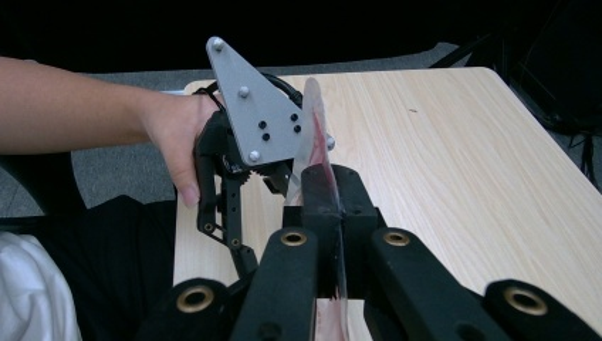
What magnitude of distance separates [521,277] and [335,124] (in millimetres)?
317

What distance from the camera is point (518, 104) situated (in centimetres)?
55.4

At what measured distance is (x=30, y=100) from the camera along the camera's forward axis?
276 mm

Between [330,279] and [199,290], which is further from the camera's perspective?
[330,279]

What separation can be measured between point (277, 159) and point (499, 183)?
405mm

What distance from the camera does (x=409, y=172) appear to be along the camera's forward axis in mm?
446

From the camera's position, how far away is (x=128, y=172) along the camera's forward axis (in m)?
1.128

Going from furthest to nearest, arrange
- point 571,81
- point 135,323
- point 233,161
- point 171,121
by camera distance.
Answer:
point 571,81, point 135,323, point 171,121, point 233,161

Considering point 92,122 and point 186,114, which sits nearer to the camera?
point 186,114

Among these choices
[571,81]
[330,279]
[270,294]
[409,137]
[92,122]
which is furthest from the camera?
[571,81]

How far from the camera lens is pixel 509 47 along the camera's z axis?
130.0 centimetres

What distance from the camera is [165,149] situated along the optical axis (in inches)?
9.40

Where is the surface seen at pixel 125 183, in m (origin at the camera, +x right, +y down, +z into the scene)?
(-0.629, 0.050, 1.104)

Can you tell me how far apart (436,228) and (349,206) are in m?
0.360

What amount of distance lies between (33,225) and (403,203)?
500 mm

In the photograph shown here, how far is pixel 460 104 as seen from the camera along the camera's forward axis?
1.779 feet

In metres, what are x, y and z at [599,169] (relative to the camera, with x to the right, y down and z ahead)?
(1.267, -0.002, 1.299)

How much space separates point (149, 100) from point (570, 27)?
5.143ft

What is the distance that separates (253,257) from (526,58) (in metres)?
1.583

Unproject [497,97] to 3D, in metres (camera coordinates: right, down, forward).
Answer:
(0.360, -0.133, 0.560)

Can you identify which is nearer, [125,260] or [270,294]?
[270,294]

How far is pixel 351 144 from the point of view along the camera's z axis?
1.540 feet

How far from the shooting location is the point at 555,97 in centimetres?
131.6
